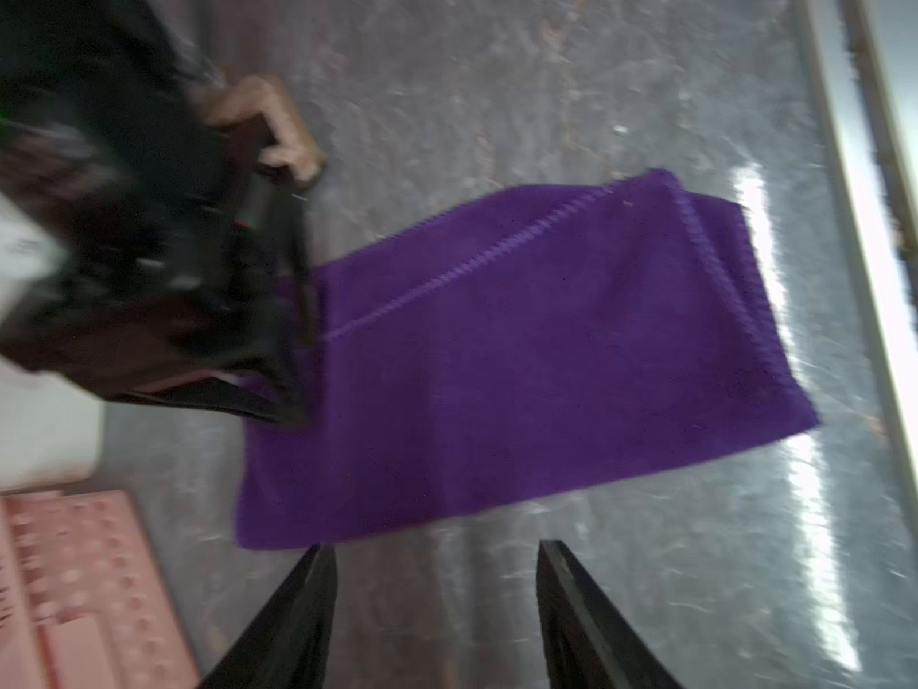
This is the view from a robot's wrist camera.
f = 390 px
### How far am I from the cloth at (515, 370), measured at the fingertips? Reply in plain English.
Straight-line range from the fingertips to the cloth at (515, 370): 12.1 centimeters.

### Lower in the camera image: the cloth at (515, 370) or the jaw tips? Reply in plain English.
The jaw tips are lower in the camera image.

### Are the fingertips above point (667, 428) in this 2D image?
No.

